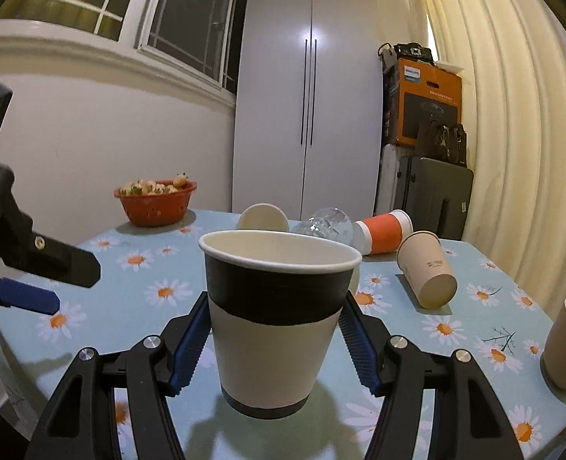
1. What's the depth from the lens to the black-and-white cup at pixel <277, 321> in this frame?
8 cm
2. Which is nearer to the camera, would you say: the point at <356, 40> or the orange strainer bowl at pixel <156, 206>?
the orange strainer bowl at pixel <156, 206>
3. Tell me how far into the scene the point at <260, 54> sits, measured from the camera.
136 cm
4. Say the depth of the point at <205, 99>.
116 cm
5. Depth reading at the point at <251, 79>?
143 cm
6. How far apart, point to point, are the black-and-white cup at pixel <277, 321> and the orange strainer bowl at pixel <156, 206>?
40 cm
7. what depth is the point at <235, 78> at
149 cm
